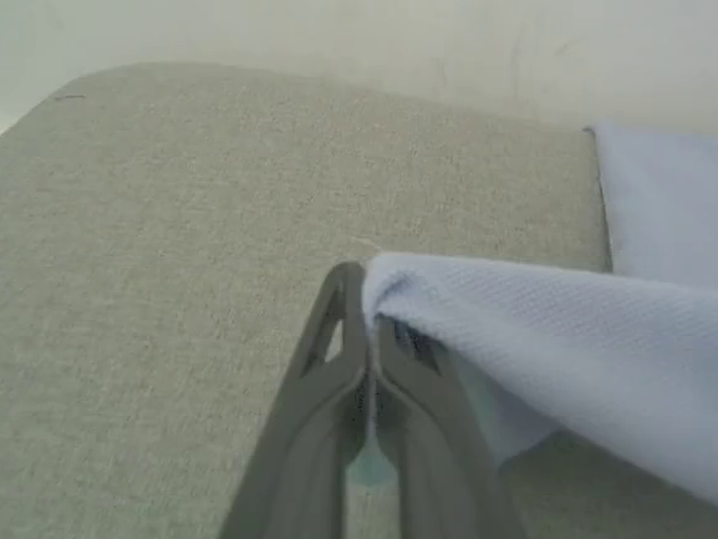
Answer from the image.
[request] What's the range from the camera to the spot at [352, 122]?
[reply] 352 millimeters
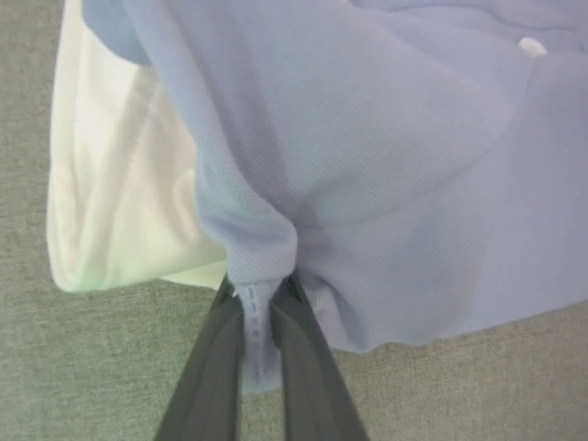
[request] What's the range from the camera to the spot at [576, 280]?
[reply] 135 millimeters
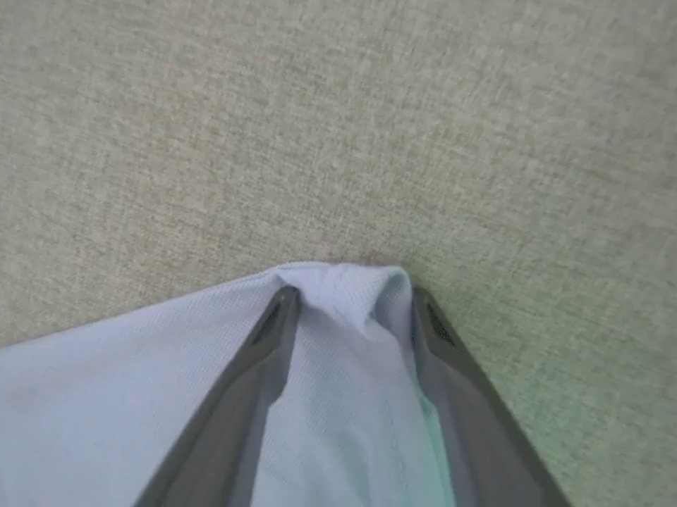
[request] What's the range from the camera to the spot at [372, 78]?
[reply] 89 millimeters
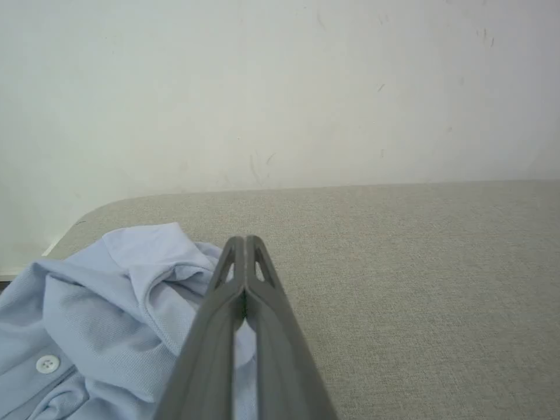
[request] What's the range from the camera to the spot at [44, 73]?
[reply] 451 millimeters
